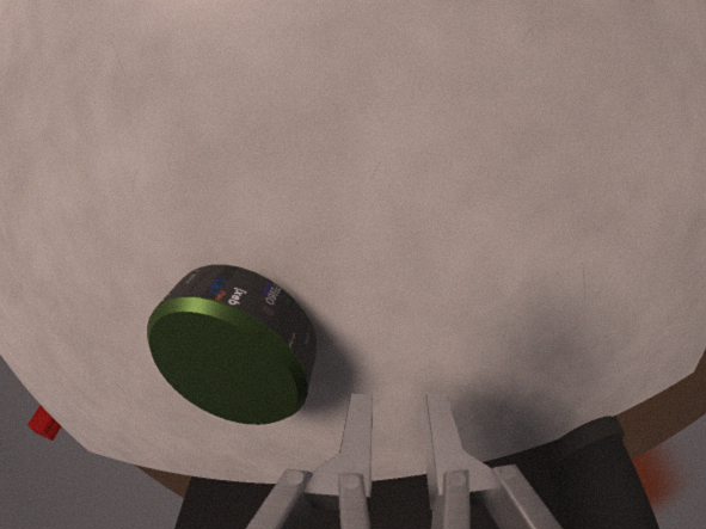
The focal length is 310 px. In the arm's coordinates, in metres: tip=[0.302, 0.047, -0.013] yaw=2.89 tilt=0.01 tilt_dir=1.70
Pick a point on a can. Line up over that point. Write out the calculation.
Can: pixel (234, 345)
Where the gripper would land: (393, 318)
Offset right in the picture ≈ -0.065 m
Offset up in the picture ≈ 0.011 m (as if seen from straight overhead; perspective puts the point's pixel below the landing spot)
Picture right, in the arm's axes = (cos(yaw), sin(yaw)) = (cos(2.89), sin(2.89)) = (-0.969, 0.249)
Picture up, in the arm's axes = (-sin(yaw), cos(yaw)) = (-0.249, -0.969)
Move = offset right × picture right + offset up × picture up = -0.065 × (-0.969, 0.249) + 0.011 × (-0.249, -0.969) = (0.060, -0.027) m
Goal = tip + move = (0.302, 0.047) + (0.060, -0.027) = (0.362, 0.020) m
Length of the move = √(0.060² + (-0.027)²) = 0.066 m
Lined up before the move (within 0.02 m)? 0.066 ≥ 0.02, so no
